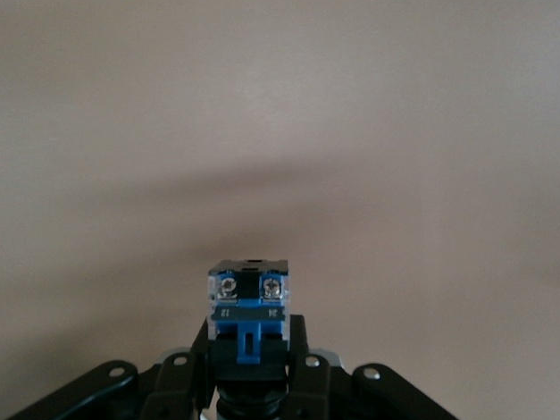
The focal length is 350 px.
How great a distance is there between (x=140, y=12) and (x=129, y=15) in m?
0.012

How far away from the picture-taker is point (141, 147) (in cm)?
40.6

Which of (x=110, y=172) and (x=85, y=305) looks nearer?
(x=110, y=172)

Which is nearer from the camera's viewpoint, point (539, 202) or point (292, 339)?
point (292, 339)

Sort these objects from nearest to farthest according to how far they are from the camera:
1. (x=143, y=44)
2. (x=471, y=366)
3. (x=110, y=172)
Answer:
(x=143, y=44)
(x=110, y=172)
(x=471, y=366)

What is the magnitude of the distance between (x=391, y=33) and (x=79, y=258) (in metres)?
0.465

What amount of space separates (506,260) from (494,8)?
31.7cm

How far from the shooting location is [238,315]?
0.415 ft

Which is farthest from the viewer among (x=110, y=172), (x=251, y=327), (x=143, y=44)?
(x=110, y=172)

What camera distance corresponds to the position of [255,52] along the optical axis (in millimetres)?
392

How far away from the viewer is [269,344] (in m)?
0.126

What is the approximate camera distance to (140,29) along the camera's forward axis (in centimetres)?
38.0

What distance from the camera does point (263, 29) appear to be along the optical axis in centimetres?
38.8

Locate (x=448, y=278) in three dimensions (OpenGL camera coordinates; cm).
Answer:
(23.0, -9.3, -46.8)

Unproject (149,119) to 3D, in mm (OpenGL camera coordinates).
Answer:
(-152, 105, -400)

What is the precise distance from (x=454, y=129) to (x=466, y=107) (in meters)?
0.029

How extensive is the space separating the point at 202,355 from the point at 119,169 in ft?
1.132

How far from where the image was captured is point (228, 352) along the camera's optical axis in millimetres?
126

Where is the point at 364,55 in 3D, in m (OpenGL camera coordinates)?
(0.099, 0.180, -0.401)

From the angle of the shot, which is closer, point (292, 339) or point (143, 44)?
point (292, 339)

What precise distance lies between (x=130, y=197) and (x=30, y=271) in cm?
16.1

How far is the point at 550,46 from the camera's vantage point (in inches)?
16.22

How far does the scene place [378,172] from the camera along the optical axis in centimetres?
43.1
